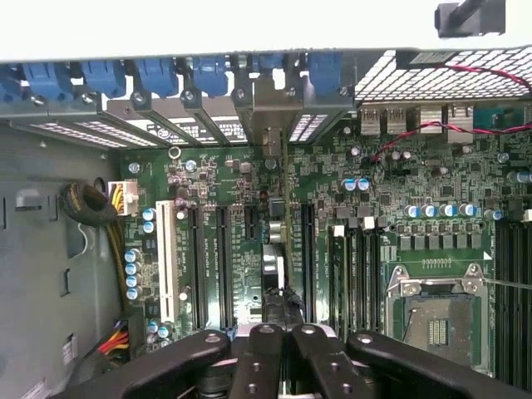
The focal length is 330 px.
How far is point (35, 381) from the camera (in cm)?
15.8
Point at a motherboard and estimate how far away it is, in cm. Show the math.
Position in the image: (386, 236)
Edges: (126, 226), (496, 251)
Span in pixels = sqrt((496 - 126)**2 + (251 - 226)**2) = 371 px
True span ~ 27.5 cm
Distance = focal length * true span / span in pixels = 330 * 27.5 / 371 = 24.5 cm
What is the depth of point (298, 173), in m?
0.240
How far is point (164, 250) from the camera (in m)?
0.230
